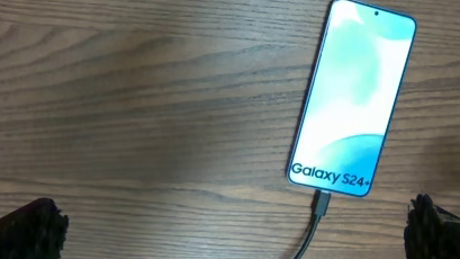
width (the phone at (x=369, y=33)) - 8 cm.
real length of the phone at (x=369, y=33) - 16 cm.
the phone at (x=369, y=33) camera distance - 30 cm.
